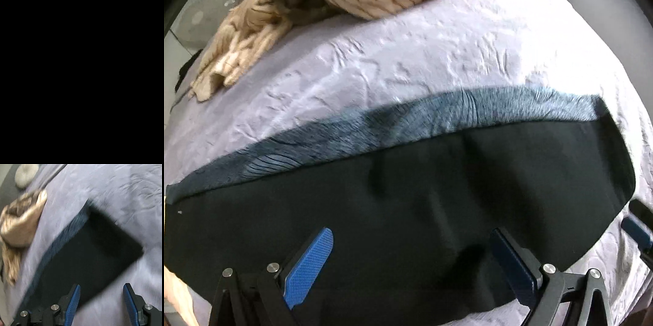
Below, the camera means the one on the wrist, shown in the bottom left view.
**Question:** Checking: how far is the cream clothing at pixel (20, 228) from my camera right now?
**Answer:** 345 millimetres.

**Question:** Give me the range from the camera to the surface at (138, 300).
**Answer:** About 72 millimetres.

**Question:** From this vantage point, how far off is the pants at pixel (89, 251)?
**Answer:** Somewhere near 168 millimetres.

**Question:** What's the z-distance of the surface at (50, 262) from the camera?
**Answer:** 239 millimetres from the camera.

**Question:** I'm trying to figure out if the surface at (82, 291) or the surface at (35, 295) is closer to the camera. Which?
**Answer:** The surface at (82, 291), by the look of it.

